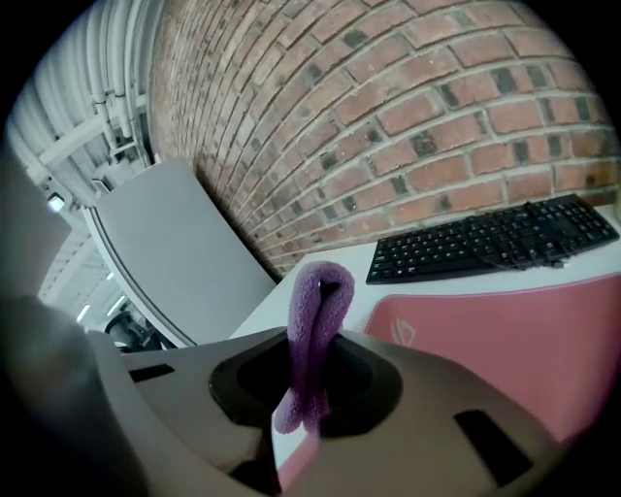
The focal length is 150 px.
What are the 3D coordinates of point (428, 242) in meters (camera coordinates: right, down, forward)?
(0.200, -0.020, 0.210)

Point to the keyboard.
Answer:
(495, 238)

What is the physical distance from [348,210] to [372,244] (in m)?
0.105

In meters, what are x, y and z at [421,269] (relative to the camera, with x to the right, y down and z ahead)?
(0.163, 0.022, 0.185)

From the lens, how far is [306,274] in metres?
0.083

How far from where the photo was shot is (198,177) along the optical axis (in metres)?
0.692

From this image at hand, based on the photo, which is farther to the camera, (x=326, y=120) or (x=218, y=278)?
(x=218, y=278)

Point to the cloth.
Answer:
(312, 330)

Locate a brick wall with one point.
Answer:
(437, 107)

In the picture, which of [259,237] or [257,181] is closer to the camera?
[257,181]

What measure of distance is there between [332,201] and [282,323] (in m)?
0.318

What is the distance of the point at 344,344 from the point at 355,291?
196 millimetres

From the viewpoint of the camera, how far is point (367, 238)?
376 mm

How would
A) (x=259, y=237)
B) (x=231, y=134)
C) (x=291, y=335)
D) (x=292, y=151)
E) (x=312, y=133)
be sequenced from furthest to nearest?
(x=259, y=237)
(x=231, y=134)
(x=292, y=151)
(x=312, y=133)
(x=291, y=335)

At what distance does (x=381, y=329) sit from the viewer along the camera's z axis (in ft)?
0.553

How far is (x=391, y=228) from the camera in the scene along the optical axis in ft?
1.048

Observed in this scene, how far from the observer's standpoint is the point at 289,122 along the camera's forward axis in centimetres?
27.7

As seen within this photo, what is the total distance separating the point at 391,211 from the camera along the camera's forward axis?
29.4 cm

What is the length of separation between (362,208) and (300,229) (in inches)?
9.46

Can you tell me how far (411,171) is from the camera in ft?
0.724
